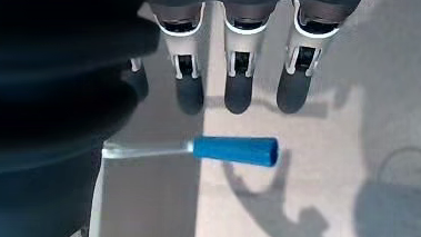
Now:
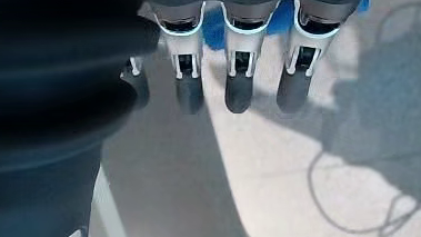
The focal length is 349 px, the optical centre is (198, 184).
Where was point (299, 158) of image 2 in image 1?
out of view
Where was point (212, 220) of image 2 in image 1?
out of view
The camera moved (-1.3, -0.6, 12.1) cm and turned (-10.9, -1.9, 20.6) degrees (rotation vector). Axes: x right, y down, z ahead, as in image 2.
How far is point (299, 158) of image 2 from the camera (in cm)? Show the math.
Match in image 1: out of view, so can't triangulate
Estimated depth ≈ 49.9 cm
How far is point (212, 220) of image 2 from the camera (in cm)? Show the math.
Match in image 1: out of view, so can't triangulate
Estimated depth ≈ 58.6 cm
